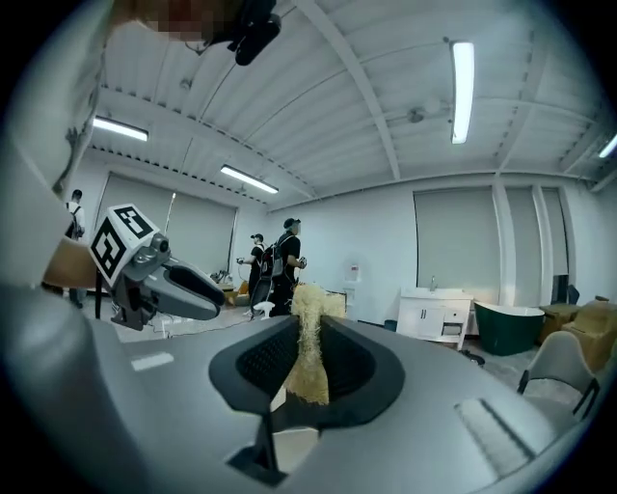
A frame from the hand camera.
Which one is farther, camera-wise: the spot at (245, 214) or the spot at (403, 150)?

spot at (245, 214)

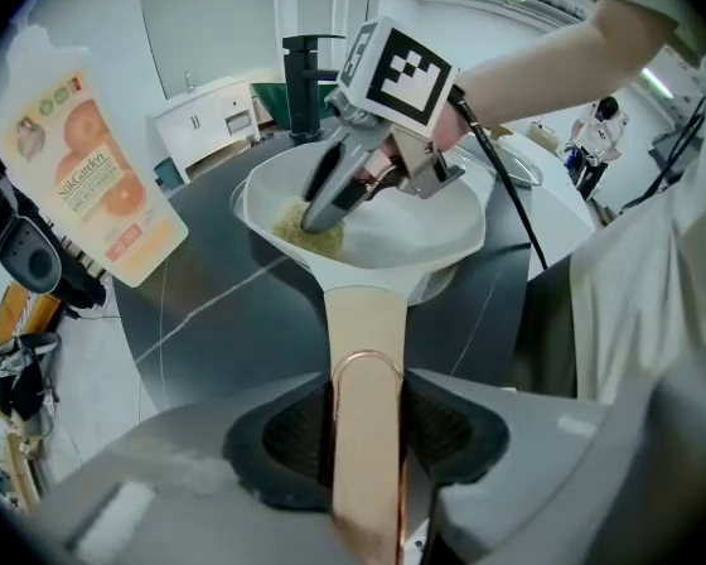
Which one is farther, camera-wise: the spot at (267, 136) or the spot at (286, 233)?

spot at (267, 136)

